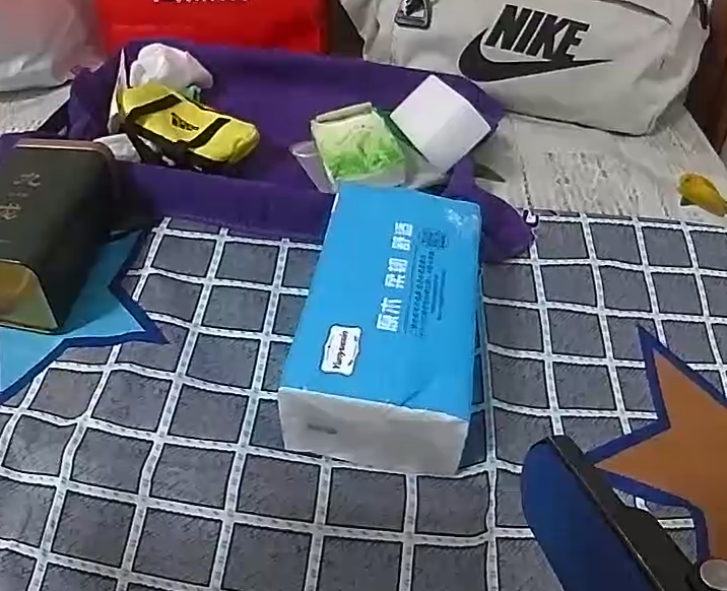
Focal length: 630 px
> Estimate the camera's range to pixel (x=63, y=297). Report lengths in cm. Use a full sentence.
Measured from the camera, pixel (x=63, y=297) is 35cm away.
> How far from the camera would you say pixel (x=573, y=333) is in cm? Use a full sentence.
The z-distance from the camera to pixel (x=573, y=333) is 38cm.
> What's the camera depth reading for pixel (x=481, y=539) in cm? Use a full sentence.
Relative to the camera, pixel (x=481, y=539) sits at a depth of 28cm.
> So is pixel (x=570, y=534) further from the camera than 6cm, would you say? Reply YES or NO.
YES
